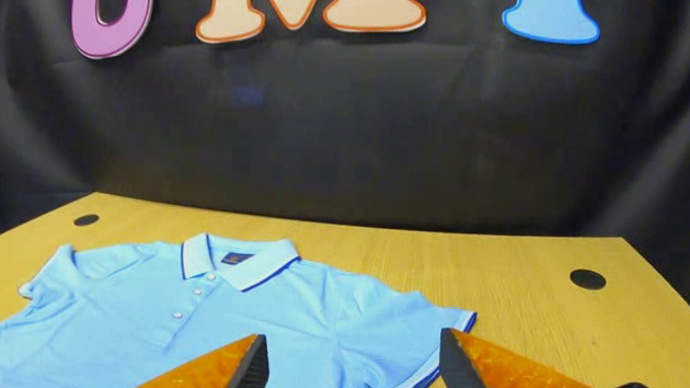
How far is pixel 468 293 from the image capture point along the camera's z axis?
389 millimetres

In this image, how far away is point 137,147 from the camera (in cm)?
58.5

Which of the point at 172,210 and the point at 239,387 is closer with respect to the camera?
the point at 239,387

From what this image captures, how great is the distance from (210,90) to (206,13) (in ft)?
0.487

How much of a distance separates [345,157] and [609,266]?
460 millimetres

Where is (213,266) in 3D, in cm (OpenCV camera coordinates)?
(-17.4, 11.0, 43.1)

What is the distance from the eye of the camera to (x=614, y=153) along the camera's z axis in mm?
464

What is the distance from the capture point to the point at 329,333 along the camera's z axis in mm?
321

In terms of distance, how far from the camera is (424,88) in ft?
1.586

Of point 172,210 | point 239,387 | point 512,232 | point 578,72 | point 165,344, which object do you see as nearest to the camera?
point 239,387

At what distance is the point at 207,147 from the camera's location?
1.869 ft

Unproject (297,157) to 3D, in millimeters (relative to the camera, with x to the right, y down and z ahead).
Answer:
(-77, -67, 557)

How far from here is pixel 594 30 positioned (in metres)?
0.391

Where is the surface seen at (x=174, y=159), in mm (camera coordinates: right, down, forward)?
(-313, -69, 588)

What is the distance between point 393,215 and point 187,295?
0.350 m

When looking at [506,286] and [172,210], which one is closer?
[506,286]

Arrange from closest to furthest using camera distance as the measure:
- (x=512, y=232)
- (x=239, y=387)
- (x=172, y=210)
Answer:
(x=239, y=387) < (x=512, y=232) < (x=172, y=210)

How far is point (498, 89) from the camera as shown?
464 mm

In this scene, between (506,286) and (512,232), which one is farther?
(512,232)

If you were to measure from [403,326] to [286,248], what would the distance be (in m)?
0.217

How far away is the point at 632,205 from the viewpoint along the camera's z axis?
49.5 cm

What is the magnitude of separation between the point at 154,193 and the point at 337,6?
0.520 meters

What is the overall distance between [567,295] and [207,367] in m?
0.421
